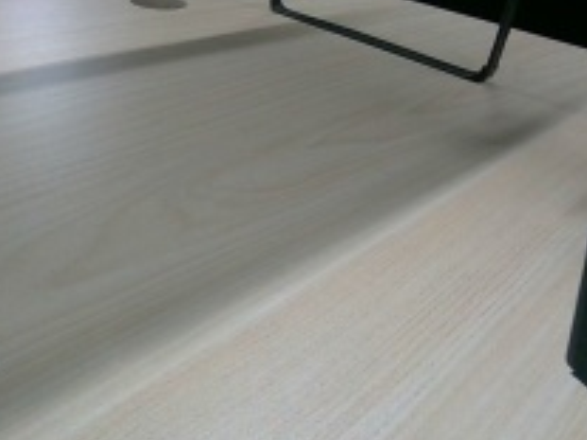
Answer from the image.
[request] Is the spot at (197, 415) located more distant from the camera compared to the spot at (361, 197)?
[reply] No.
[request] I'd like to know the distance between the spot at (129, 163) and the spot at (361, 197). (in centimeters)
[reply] 10.3
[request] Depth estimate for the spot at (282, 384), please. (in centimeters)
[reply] 17.0
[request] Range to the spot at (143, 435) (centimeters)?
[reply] 14.8
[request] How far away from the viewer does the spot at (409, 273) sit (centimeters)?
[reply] 22.7
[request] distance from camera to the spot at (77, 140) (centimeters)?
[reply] 27.6
